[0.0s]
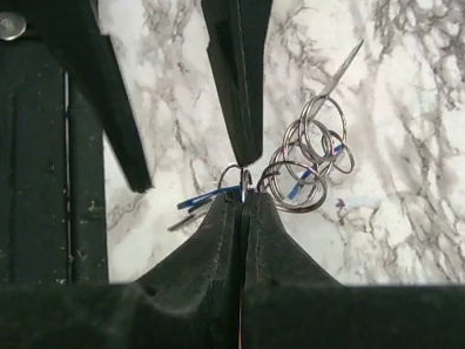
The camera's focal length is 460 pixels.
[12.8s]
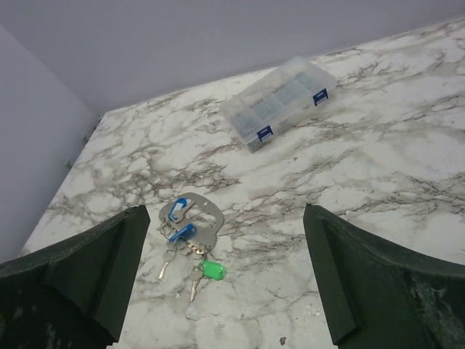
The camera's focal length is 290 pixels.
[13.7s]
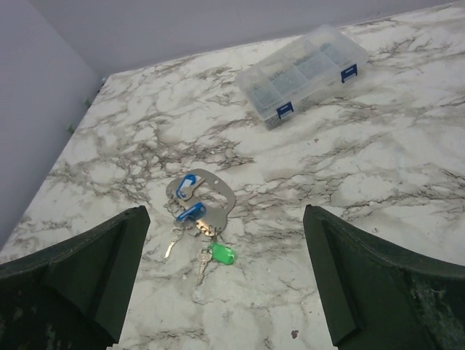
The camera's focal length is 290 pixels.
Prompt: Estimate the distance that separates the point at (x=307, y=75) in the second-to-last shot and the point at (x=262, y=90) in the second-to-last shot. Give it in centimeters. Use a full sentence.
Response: The direct distance between the point at (x=307, y=75) in the second-to-last shot and the point at (x=262, y=90) in the second-to-last shot works out to 9.0cm.

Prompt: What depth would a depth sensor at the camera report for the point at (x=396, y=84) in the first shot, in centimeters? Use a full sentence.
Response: The point at (x=396, y=84) in the first shot has a depth from the camera of 46.7cm.

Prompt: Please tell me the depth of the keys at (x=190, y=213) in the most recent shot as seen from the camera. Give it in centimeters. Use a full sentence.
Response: The keys at (x=190, y=213) in the most recent shot has a depth from the camera of 45.7cm.

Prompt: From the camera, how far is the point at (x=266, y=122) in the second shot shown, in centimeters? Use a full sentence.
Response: In camera coordinates, the point at (x=266, y=122) in the second shot shown has a depth of 50.6cm.

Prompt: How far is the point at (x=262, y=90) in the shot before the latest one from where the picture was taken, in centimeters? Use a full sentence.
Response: The scene depth at the point at (x=262, y=90) in the shot before the latest one is 57.1cm.

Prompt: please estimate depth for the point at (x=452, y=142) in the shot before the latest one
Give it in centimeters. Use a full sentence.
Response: The distance between the camera and the point at (x=452, y=142) in the shot before the latest one comes out to 39.1cm.

